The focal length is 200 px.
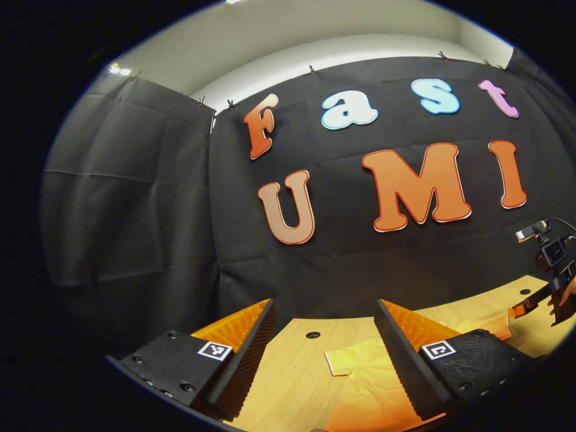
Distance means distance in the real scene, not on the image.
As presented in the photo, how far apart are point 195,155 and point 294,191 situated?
0.71 m

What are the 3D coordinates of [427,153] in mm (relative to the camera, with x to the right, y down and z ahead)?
(501, -271, 536)

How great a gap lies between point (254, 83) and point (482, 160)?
5.107ft

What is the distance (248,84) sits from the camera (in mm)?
1163

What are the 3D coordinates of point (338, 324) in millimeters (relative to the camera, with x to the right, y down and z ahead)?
(179, 491, 626)

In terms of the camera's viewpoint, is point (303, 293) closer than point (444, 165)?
No

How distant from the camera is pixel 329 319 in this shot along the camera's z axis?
2.288 feet

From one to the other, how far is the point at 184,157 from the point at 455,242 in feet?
4.56

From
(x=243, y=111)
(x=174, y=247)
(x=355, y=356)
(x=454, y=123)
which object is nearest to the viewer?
(x=355, y=356)

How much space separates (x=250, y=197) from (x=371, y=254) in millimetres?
641

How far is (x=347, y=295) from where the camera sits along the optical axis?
0.69 m

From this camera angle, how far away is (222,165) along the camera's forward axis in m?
1.05

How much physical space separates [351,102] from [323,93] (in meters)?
0.20

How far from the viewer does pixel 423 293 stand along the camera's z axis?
21.56 inches

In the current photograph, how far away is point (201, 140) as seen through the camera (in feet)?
3.62

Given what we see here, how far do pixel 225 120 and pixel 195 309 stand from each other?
130.0cm

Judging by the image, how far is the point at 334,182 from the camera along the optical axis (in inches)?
28.51

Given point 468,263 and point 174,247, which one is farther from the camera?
point 174,247

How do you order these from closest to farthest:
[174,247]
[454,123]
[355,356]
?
[355,356] < [454,123] < [174,247]

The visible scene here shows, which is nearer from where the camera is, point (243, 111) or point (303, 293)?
point (303, 293)

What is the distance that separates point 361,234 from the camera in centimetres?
66.5

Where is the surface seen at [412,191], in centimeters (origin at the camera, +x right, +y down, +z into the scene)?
(43.2, -10.1, 56.6)

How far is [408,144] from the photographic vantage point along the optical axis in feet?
1.89
